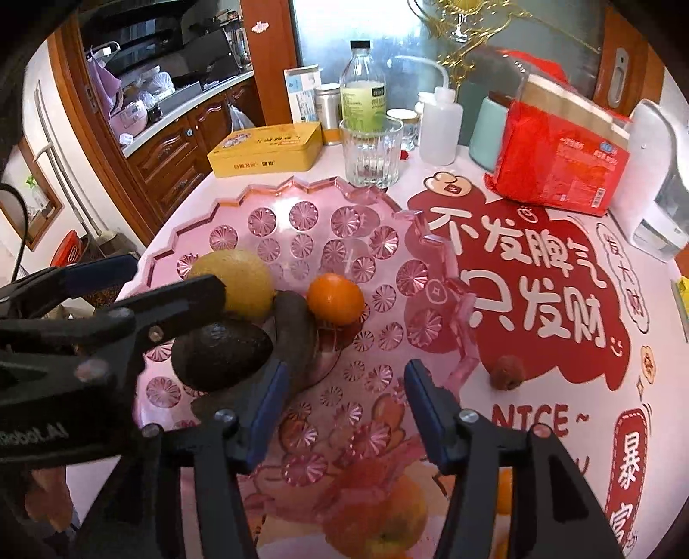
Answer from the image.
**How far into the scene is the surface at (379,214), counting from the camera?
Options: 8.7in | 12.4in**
8.7in

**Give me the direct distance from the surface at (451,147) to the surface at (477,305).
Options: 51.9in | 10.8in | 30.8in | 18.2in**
10.8in

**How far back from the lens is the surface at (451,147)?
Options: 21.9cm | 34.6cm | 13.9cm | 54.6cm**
34.6cm

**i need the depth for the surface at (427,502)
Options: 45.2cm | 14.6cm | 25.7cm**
14.6cm

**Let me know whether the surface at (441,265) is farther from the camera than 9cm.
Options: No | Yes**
Yes

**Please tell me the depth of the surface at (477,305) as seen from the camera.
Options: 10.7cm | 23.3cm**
23.3cm

